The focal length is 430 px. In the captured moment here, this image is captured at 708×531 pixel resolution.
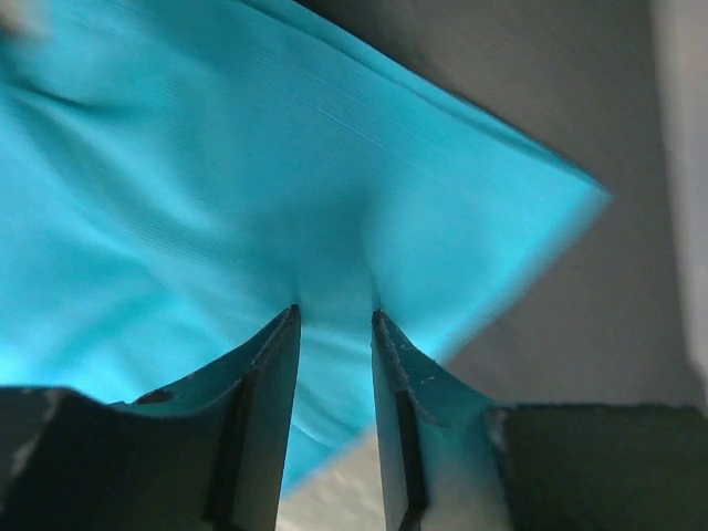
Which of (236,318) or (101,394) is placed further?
(101,394)

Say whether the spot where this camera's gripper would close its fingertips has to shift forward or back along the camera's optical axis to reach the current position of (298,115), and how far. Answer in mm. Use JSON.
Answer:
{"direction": "back", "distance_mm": 32}

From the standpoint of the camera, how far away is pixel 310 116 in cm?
11.7

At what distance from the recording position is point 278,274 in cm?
14.8

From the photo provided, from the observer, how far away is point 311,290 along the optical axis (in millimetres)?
151

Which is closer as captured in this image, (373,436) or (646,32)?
(646,32)

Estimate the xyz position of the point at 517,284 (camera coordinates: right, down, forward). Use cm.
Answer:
(5.7, 0.6, 15.0)

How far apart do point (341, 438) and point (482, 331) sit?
8.6 cm

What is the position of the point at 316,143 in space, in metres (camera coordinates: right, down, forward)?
(-0.010, -0.035, 0.121)

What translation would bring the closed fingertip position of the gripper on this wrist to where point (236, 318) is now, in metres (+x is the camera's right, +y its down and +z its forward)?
(-0.037, 0.001, 0.010)

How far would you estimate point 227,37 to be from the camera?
0.11 meters

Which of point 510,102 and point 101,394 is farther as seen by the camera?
point 101,394

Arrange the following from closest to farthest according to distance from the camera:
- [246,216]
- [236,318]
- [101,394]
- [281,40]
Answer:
[281,40] < [246,216] < [236,318] < [101,394]

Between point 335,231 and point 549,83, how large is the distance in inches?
2.85

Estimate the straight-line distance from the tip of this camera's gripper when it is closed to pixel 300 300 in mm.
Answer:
15

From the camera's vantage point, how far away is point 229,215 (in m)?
0.14

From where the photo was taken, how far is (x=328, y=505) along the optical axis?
0.753 feet

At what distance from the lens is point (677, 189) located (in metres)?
0.13

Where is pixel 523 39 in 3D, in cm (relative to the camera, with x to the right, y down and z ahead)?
(4.3, -5.7, 10.8)

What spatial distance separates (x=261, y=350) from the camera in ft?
0.34

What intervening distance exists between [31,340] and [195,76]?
126 mm

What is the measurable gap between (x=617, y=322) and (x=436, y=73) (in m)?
0.11

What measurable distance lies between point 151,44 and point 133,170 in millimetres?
36

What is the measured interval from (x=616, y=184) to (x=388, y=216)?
69 millimetres

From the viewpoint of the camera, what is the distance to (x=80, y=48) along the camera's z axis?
0.361 ft

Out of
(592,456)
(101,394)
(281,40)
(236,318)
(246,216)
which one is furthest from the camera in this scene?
(101,394)

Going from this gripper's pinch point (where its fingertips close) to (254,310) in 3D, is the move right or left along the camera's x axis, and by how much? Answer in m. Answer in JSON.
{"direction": "left", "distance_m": 0.029}
